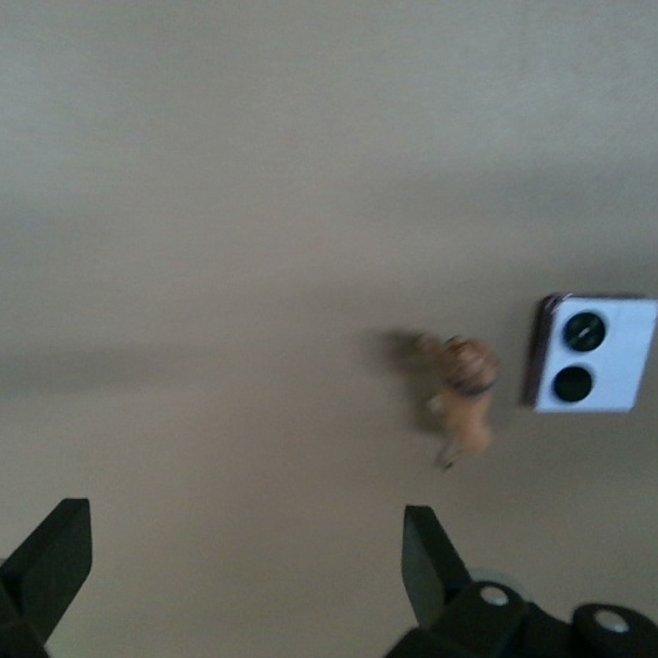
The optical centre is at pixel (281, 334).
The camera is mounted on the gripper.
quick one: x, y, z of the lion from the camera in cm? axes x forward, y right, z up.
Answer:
(32.0, 11.0, -3.4)
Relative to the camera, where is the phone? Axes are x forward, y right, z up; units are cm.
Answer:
(36.6, 21.8, -1.3)
